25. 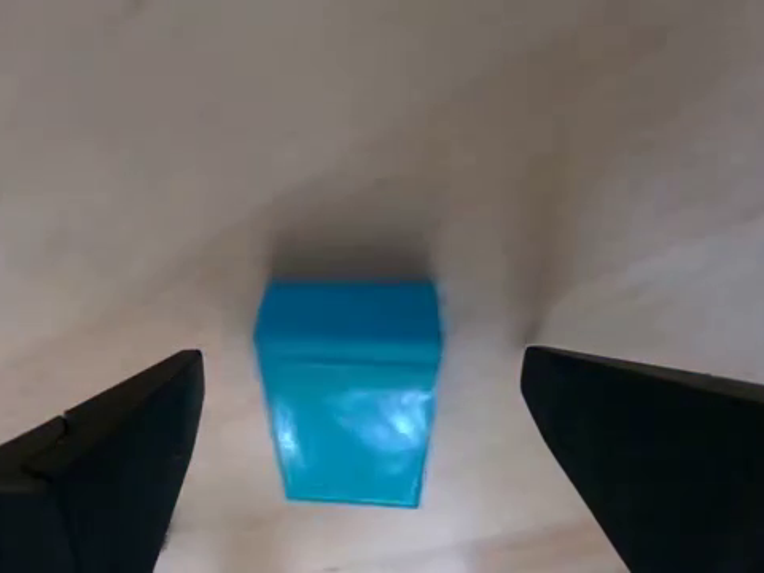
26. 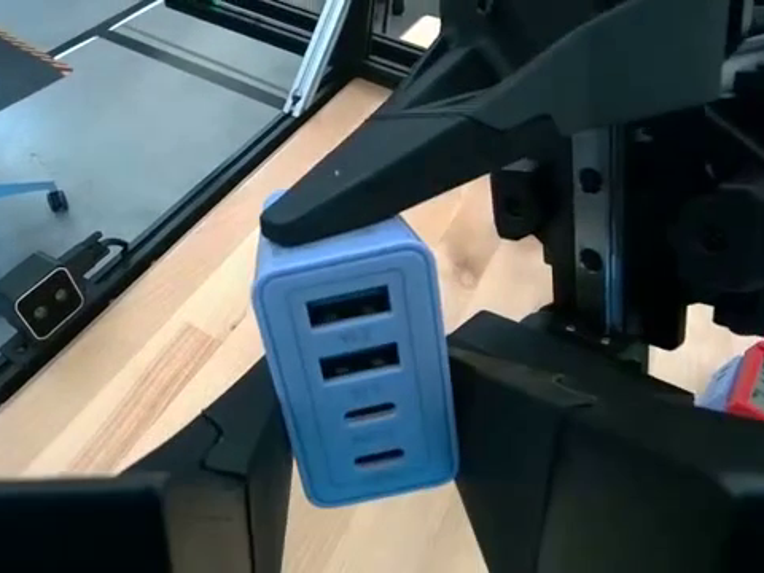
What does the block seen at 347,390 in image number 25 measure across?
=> roughly 3.2 centimetres
